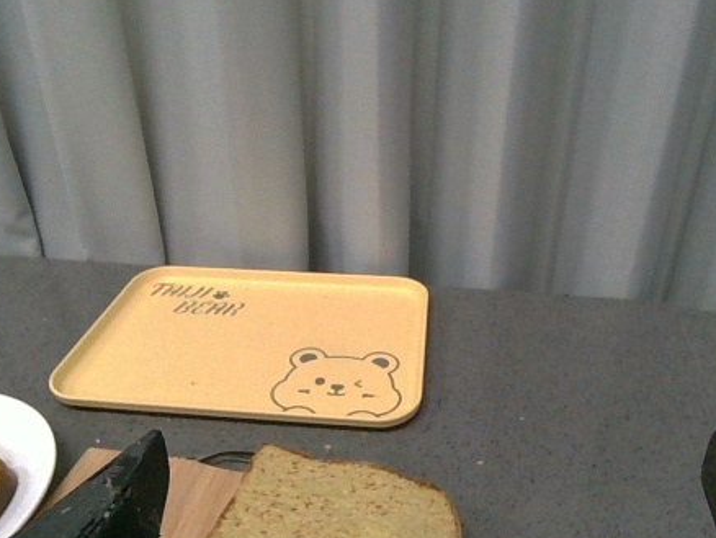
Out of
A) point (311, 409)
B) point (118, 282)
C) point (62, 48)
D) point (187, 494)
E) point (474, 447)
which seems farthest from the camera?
point (118, 282)

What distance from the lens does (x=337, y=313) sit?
2.146 ft

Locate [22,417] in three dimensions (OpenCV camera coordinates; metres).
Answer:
(-0.250, 0.111, 0.480)

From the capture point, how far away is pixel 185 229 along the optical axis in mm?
737

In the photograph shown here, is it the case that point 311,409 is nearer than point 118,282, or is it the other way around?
point 311,409

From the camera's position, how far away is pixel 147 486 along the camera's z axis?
8.9 cm

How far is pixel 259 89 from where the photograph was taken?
63.1cm

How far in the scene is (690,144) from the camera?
621 mm

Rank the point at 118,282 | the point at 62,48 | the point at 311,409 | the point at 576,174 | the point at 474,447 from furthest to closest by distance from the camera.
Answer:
the point at 118,282 → the point at 576,174 → the point at 62,48 → the point at 311,409 → the point at 474,447

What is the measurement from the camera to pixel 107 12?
2.027 feet

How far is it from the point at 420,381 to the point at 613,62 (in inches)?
13.55

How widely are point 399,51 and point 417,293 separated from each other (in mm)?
236

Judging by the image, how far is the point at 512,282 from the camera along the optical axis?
72.2 centimetres

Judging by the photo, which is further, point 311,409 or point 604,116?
point 604,116

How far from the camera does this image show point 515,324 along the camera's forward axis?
25.29 inches

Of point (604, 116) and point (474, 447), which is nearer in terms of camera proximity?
point (474, 447)

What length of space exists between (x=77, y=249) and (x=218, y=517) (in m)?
0.476

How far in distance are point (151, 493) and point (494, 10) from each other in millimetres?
583

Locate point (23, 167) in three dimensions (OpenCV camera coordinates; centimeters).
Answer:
(-37.4, -11.3, 73.7)

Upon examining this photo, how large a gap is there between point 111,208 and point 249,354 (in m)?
0.254

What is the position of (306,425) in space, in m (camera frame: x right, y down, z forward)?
(-0.041, 0.125, 0.511)

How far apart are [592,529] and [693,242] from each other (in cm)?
38.0

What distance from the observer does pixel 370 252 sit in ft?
2.317
